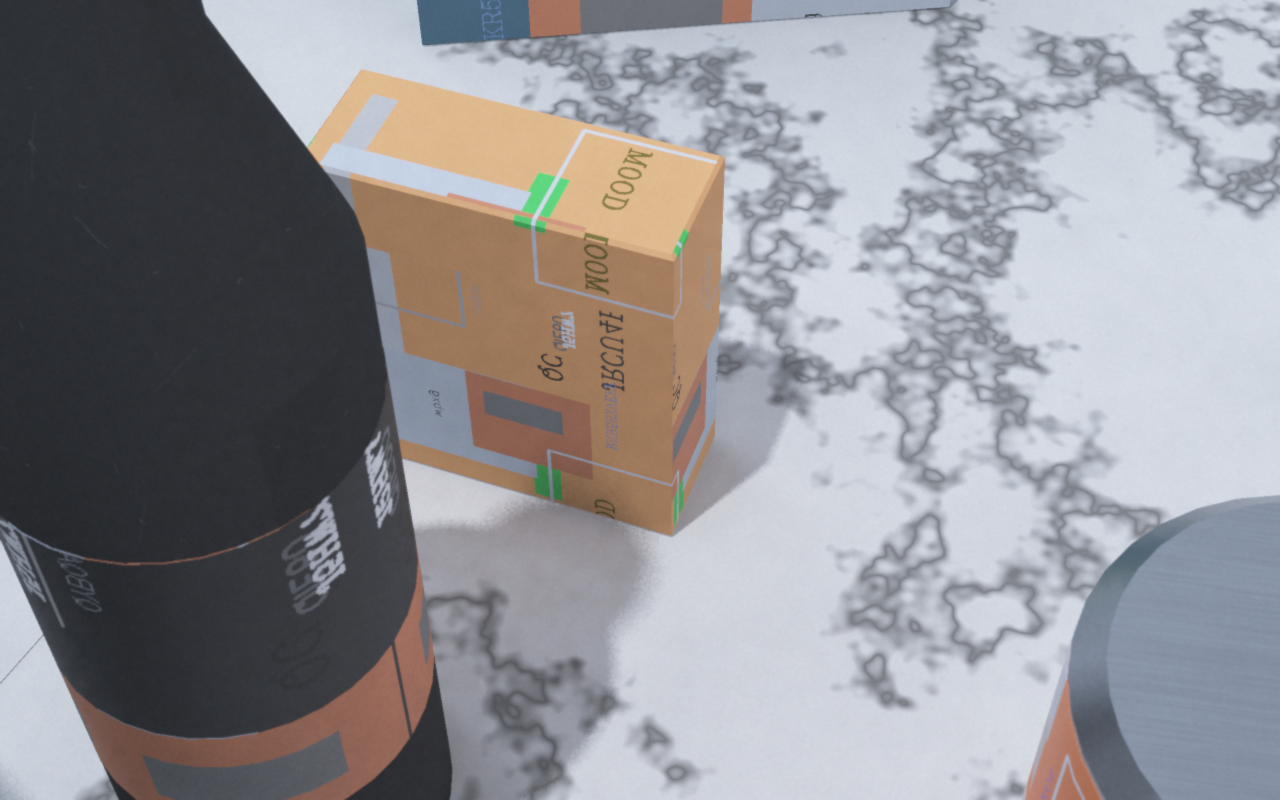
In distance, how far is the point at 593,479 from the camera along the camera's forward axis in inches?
15.37

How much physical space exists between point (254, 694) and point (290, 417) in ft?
0.186

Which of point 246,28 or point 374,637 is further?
point 246,28

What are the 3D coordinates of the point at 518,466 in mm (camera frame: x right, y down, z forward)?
(-25, 14, 396)

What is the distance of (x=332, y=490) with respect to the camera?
0.855 feet

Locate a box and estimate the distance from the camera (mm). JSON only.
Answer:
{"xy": [538, 293], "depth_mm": 352}

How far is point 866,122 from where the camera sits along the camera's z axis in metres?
0.478

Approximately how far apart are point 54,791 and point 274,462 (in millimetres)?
145

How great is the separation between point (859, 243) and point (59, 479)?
0.819 ft

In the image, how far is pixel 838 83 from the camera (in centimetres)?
48.8

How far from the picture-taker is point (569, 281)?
34.7cm

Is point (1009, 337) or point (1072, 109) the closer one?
point (1009, 337)

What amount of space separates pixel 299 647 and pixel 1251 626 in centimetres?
13.2

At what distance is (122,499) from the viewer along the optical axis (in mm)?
242

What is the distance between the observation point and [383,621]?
0.960 ft

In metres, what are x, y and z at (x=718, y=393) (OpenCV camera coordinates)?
(0.017, -0.001, 0.421)

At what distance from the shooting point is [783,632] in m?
0.381

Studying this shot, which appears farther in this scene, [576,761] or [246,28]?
[246,28]
